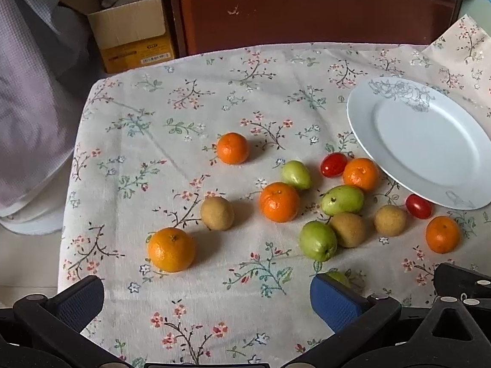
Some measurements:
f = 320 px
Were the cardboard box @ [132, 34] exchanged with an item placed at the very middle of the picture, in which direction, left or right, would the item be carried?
left
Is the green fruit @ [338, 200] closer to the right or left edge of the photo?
right
